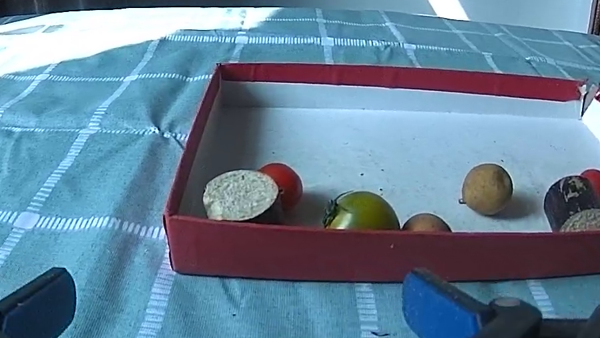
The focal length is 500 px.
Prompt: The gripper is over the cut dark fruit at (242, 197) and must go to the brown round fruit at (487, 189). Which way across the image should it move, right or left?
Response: right

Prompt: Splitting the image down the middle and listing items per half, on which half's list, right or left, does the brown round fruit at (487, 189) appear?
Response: right

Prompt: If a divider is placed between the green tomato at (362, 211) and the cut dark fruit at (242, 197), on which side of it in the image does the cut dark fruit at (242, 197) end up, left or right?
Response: left

